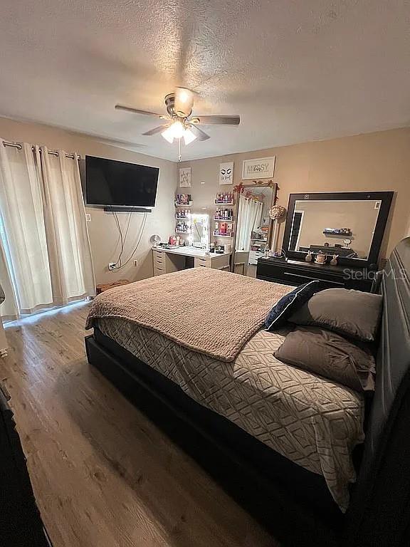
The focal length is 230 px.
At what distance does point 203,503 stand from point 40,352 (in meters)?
2.13

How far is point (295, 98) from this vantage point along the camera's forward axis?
1.95 metres

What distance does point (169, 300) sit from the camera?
1900mm

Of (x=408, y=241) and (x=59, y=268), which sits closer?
(x=408, y=241)

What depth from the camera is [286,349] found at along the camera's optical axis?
123 cm

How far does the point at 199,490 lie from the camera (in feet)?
4.19

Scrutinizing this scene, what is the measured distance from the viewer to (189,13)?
116cm

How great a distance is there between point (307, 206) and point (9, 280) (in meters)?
3.97

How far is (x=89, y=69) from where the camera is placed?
5.38ft

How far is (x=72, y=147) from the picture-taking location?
3.12 m

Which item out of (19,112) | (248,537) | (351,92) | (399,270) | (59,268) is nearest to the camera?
(248,537)

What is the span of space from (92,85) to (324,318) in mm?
2495

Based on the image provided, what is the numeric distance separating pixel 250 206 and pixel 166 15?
2.74 meters

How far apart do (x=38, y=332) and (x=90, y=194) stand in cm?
196

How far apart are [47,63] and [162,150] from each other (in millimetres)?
2352

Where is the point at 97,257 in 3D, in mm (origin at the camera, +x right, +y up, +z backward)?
(-1754, 262, -3727)

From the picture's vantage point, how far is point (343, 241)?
2998 mm

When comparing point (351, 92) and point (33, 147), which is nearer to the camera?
point (351, 92)

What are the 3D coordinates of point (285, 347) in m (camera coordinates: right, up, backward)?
(0.44, -0.40, -1.24)

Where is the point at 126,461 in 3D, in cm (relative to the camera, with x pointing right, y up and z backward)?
(-49, -116, -141)

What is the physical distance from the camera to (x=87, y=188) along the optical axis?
324 centimetres

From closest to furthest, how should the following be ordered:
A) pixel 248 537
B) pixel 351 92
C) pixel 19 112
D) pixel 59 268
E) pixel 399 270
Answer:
pixel 248 537, pixel 399 270, pixel 351 92, pixel 19 112, pixel 59 268
